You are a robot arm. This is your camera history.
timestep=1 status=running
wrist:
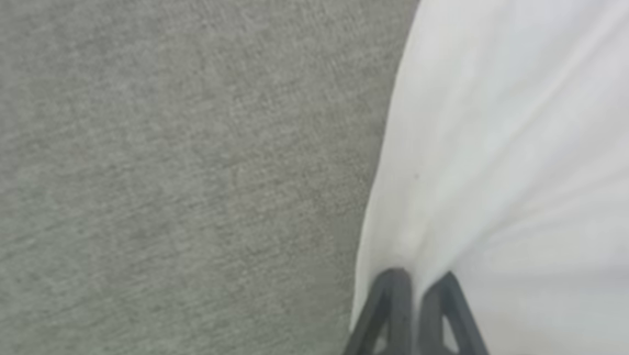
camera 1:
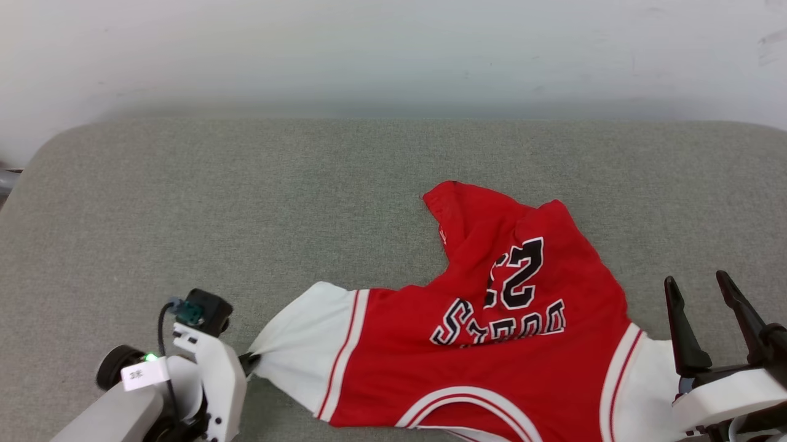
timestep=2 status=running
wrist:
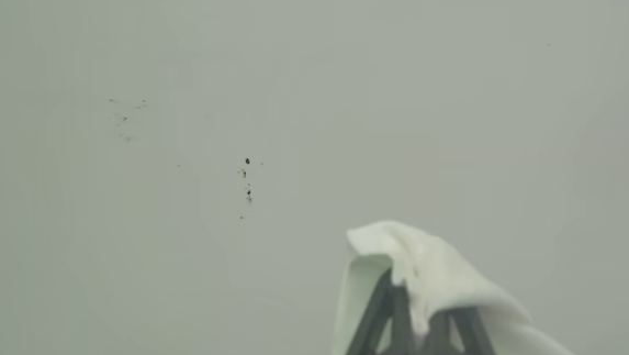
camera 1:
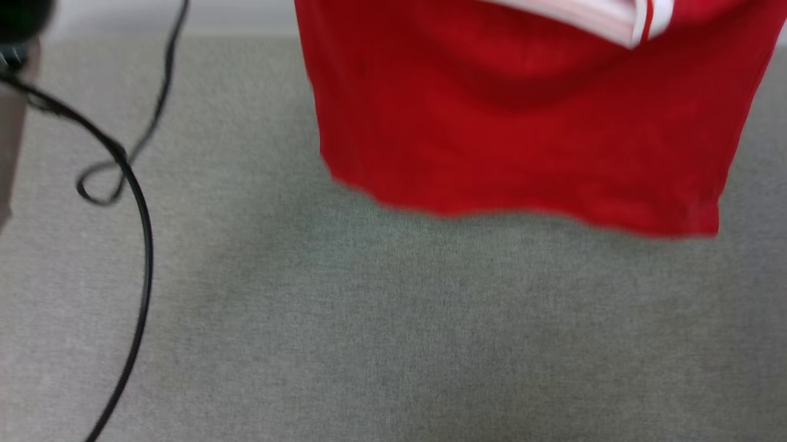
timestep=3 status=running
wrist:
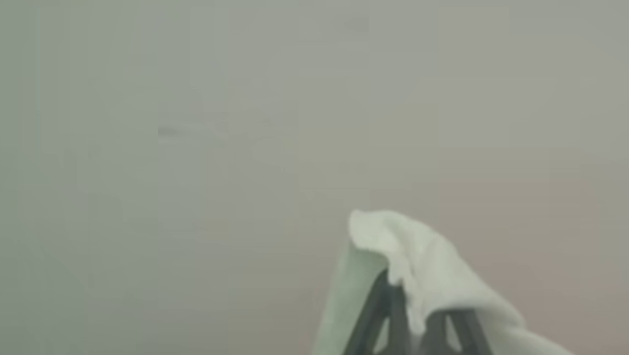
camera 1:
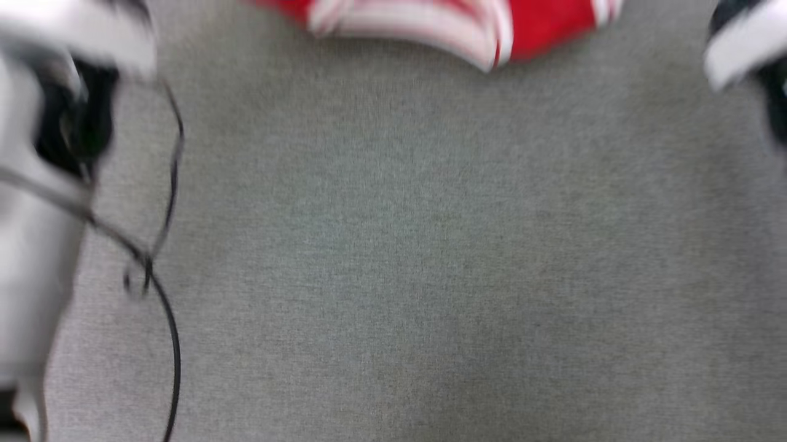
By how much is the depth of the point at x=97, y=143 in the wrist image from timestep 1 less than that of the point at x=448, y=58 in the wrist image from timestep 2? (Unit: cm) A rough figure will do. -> 36cm
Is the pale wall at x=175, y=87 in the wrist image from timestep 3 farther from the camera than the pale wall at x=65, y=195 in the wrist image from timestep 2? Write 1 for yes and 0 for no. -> 0
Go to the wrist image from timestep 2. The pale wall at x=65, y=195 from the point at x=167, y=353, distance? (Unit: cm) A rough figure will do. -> 14cm
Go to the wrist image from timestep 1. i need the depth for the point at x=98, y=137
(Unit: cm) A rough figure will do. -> 13cm
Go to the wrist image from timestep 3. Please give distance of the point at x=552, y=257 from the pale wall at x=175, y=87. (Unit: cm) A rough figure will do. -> 30cm
